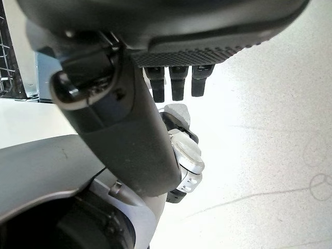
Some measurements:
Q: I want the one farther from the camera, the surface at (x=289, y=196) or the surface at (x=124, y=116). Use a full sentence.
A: Out of the surface at (x=289, y=196) and the surface at (x=124, y=116), the one further from the camera is the surface at (x=289, y=196).
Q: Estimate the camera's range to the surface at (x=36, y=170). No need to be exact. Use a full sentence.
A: In this image, the depth of the surface at (x=36, y=170) is roughly 0.10 m.
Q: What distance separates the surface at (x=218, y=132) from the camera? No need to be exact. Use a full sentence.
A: The distance from the camera to the surface at (x=218, y=132) is 0.63 m.
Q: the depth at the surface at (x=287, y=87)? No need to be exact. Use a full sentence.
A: The z-distance from the camera to the surface at (x=287, y=87) is 0.59 m.
